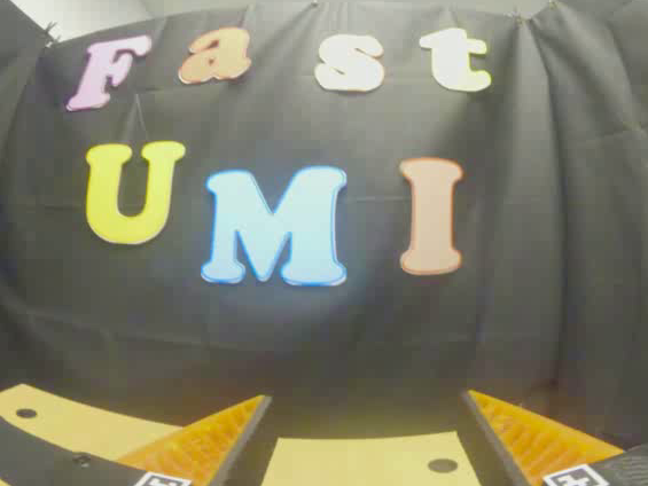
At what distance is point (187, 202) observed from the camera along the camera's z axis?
0.905m

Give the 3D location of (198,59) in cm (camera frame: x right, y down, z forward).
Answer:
(-39.3, -61.4, 93.3)

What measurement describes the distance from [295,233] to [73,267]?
642mm

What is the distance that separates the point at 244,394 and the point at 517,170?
961mm

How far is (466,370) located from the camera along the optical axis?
0.874 metres

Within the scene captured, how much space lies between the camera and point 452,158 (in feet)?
2.997

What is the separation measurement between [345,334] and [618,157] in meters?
0.821

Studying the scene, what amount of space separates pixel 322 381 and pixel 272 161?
64.0 centimetres

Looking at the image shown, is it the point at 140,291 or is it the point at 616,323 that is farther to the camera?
the point at 140,291

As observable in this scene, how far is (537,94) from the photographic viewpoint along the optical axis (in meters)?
0.849

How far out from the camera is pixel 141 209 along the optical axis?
90.1 centimetres

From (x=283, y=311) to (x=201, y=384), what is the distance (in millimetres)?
309

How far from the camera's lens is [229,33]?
94.1 cm

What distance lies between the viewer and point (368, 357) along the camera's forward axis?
0.870m

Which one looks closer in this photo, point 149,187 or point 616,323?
point 616,323

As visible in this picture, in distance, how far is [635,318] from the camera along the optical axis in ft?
1.850

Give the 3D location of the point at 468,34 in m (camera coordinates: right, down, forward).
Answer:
(0.439, -0.753, 0.929)

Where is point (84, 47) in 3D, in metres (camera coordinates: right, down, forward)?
(-0.876, -0.752, 0.911)

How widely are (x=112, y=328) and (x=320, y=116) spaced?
84.3 cm

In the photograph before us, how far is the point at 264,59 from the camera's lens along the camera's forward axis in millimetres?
939
